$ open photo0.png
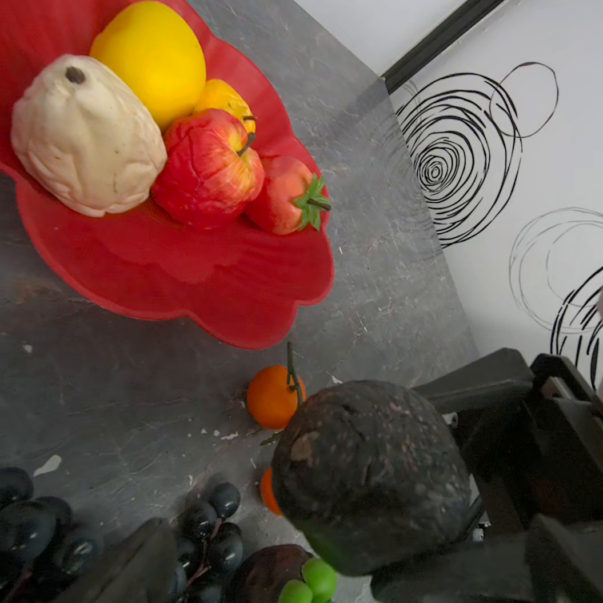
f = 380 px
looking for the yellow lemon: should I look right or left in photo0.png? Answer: left
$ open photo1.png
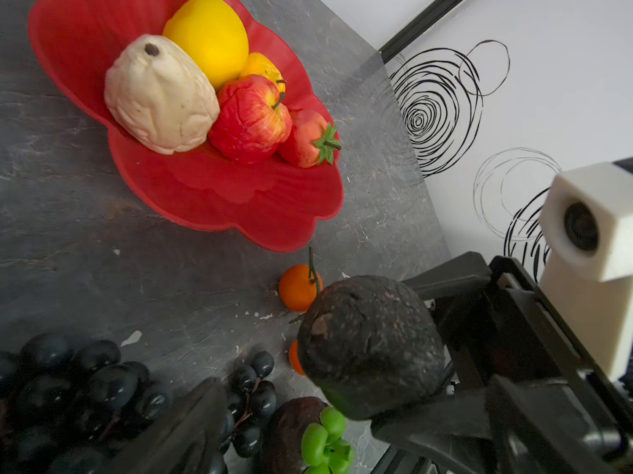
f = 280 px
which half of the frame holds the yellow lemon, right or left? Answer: left
